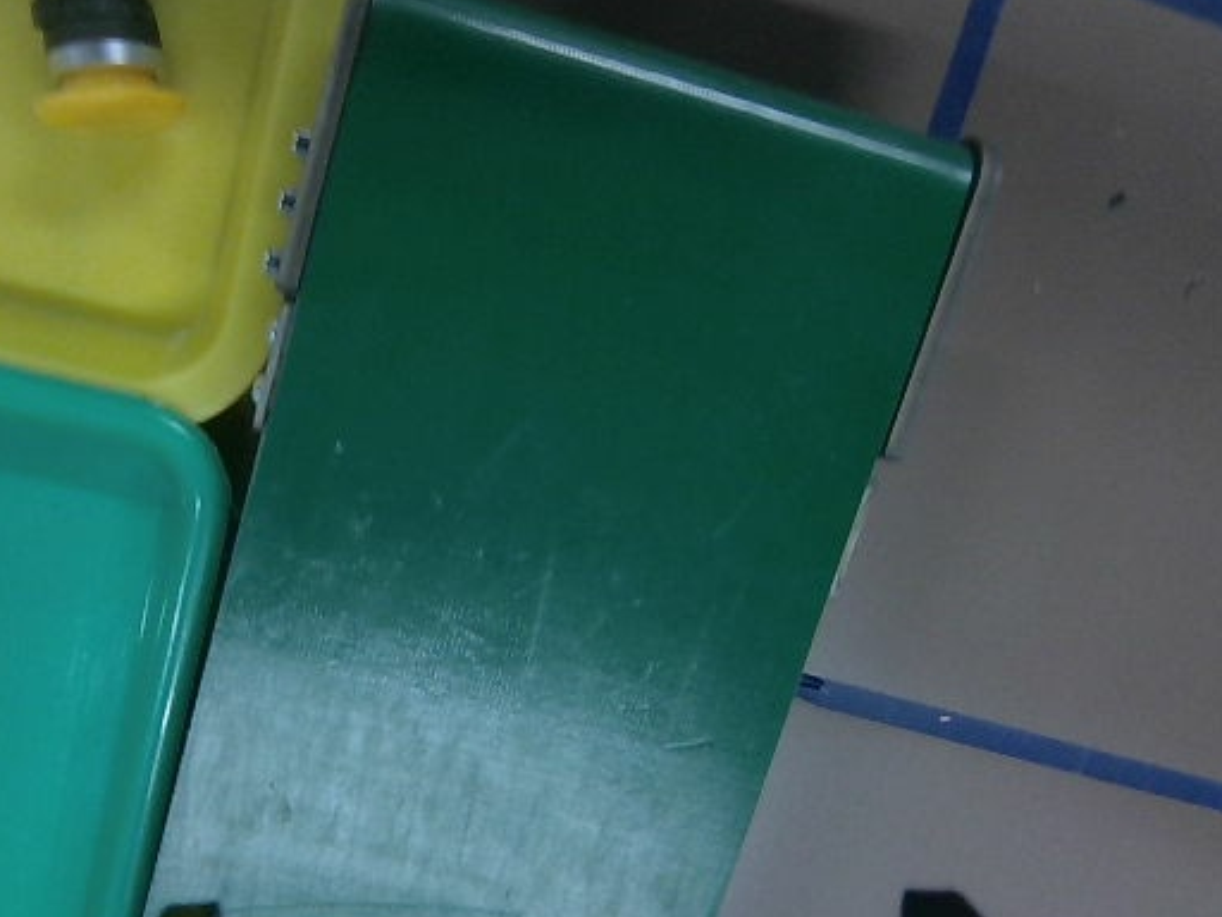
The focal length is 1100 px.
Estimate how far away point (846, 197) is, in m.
0.267
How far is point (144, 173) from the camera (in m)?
0.315
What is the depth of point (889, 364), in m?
0.275
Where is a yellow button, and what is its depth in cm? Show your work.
Pixel: (115, 94)
Opposite edges: (39, 99), (182, 99)
Apparent span = 182 - 39 = 143 px
Actual span: about 3.6 cm
Depth = focal length * actual span / apparent span = 1100 * 3.6 / 143 = 27.7 cm
